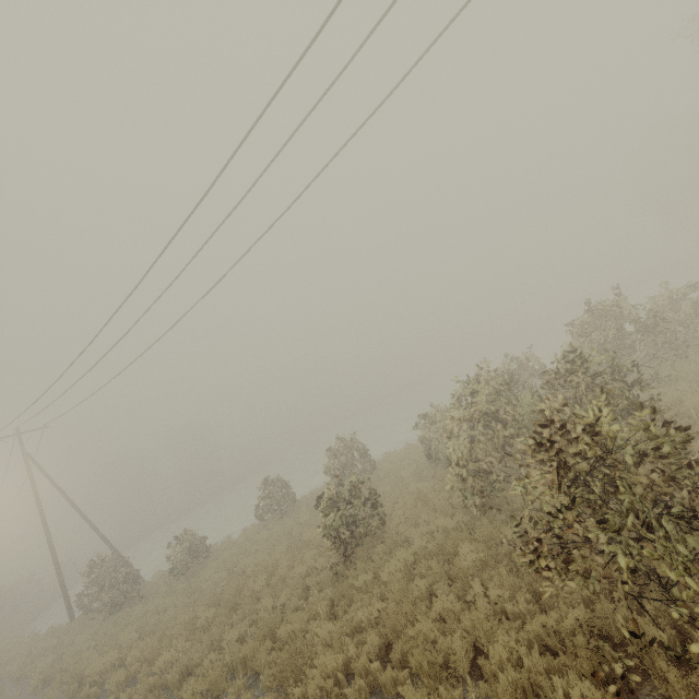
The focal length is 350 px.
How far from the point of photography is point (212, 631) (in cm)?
986

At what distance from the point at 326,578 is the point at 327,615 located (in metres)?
1.10

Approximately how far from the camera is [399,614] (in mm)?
7086

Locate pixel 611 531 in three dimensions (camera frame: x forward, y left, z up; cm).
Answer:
(409, -306, -213)

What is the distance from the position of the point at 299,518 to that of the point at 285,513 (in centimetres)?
239

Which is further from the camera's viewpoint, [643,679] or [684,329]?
[684,329]

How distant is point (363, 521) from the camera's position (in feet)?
35.0

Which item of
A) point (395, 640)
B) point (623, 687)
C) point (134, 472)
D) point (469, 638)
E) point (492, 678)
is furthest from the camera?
point (134, 472)

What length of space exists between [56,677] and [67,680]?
340 centimetres

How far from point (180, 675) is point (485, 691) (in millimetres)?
8339

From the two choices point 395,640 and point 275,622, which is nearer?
point 395,640

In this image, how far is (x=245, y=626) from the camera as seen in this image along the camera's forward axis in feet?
32.7

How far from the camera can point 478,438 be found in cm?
974

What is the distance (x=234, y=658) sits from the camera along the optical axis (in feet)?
28.0

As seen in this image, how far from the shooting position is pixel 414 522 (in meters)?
11.0

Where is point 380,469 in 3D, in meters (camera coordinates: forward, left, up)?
(19.42, -1.73, -6.65)

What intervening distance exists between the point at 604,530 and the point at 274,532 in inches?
596

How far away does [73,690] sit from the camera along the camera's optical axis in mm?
11367

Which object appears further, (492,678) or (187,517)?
(187,517)

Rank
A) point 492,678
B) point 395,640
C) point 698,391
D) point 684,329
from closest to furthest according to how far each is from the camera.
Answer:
point 492,678 < point 395,640 < point 698,391 < point 684,329

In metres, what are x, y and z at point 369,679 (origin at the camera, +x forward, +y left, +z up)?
(6.12, -0.35, -5.79)

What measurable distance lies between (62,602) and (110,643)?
1062 inches
